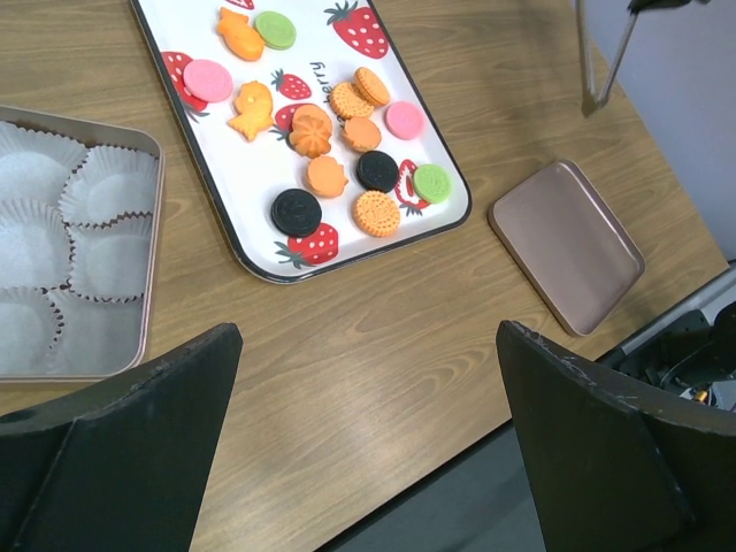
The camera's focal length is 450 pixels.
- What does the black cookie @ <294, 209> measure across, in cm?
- About 4.4 cm.
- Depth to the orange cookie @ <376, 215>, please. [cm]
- About 44.2 cm.
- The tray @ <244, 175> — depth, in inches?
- About 16.3 in.
